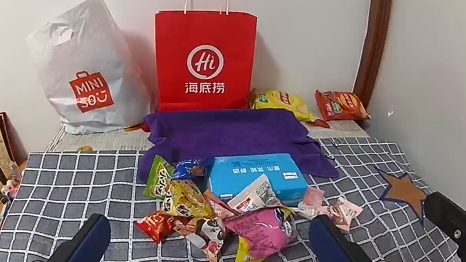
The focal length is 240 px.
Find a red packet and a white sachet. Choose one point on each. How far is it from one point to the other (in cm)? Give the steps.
Red packet: at (153, 224), depth ≈ 32.3 cm
White sachet: at (253, 195), depth ≈ 33.3 cm
Difference across the image ≈ 15.0 cm
Depth difference = 33.3 − 32.3 = 1.0 cm
Total distance = √(difference across the image² + depth difference²) = √(15.0² + 1.0²) = 15.0 cm
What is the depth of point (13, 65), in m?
0.51
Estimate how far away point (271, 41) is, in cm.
62.5
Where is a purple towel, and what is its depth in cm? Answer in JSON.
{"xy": [234, 135], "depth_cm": 55.4}
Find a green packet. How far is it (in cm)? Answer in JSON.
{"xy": [158, 177], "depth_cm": 37.6}
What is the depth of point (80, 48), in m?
0.40
